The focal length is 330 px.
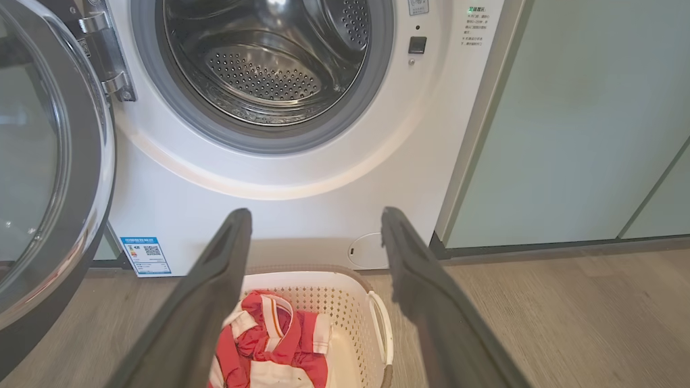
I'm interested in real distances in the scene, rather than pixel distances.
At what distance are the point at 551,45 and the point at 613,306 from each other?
1.969 feet

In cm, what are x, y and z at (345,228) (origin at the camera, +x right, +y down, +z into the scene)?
(-0.1, 6.4, 63.9)

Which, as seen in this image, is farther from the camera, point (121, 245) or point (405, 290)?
point (121, 245)

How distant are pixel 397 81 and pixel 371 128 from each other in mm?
82

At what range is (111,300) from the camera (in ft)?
2.19

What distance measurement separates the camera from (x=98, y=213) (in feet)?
1.04

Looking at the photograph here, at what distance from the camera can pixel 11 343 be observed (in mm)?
239

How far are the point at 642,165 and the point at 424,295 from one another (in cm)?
78.0

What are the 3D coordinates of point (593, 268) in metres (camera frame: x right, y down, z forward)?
(0.591, 0.176, 0.824)

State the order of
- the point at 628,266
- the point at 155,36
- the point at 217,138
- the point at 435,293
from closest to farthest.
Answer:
the point at 435,293, the point at 155,36, the point at 217,138, the point at 628,266

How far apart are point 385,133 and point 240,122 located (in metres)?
0.23

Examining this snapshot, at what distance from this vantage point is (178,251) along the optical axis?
24.96 inches

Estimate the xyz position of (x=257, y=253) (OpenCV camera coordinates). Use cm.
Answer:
(-17.3, 11.7, 65.6)

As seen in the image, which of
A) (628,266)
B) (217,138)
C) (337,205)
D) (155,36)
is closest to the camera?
(155,36)

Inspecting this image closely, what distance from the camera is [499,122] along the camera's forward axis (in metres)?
0.53

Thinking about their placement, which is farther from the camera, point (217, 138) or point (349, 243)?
point (349, 243)

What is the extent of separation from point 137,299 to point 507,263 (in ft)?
2.70

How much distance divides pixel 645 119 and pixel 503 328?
0.45 metres

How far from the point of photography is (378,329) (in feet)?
1.63

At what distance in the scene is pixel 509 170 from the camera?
0.60 meters

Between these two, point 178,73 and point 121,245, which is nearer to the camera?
point 178,73

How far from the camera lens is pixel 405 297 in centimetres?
8.6

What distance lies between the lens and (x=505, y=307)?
2.355ft
